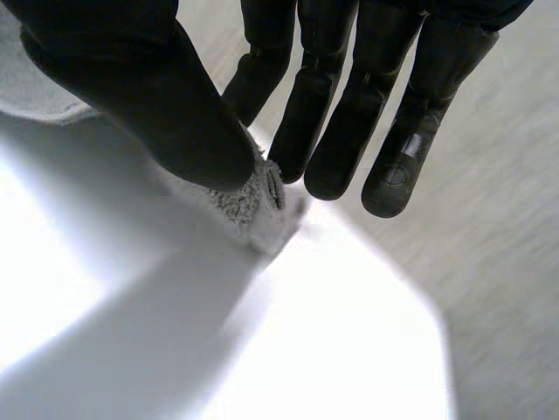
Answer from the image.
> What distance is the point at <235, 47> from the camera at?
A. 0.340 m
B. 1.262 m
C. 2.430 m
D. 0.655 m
D
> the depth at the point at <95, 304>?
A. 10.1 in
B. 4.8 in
A
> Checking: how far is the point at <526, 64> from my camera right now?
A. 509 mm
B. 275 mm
A
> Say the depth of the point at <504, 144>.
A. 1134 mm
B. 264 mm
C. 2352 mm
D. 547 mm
D
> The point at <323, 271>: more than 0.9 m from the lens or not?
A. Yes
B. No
B
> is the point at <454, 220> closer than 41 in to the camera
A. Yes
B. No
A
